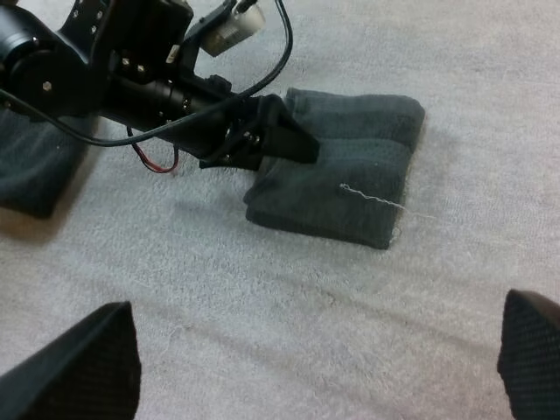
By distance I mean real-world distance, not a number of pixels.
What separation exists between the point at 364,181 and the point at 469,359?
0.559 ft

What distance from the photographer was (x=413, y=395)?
0.425m

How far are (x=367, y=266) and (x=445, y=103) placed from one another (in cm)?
17.9

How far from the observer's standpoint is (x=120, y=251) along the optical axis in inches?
21.58

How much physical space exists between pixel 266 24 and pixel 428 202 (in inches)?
11.51

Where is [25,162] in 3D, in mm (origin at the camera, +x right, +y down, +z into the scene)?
(-278, -60, 573)

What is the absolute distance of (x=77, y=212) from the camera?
1.906 feet

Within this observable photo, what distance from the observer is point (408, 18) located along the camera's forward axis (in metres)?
0.566

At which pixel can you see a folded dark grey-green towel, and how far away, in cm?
[352, 184], 47.8 cm

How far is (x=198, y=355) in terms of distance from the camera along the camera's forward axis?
1.585ft

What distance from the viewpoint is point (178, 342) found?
0.493m

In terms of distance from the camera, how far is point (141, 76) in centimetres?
38.0

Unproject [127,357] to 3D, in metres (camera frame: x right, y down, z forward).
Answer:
(-0.029, 0.025, 0.098)

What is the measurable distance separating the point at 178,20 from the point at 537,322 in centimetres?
33.7

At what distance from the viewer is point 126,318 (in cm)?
9.8
